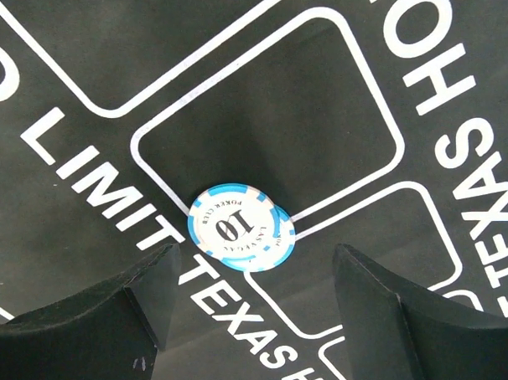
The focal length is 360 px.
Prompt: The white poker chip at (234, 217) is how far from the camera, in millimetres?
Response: 158

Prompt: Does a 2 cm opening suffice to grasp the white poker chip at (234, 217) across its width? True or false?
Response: false

